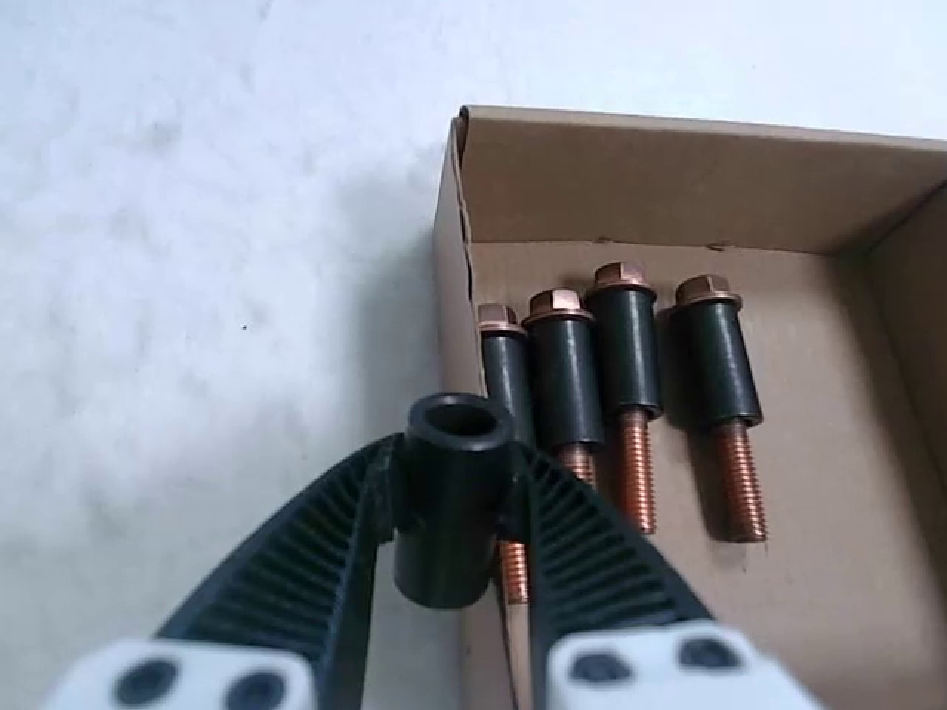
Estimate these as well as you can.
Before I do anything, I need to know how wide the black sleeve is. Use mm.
21 millimeters
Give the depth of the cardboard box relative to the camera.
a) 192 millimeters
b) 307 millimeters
a
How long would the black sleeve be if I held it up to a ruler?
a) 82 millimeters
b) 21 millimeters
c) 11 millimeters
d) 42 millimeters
d
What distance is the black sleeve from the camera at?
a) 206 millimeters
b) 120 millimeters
b
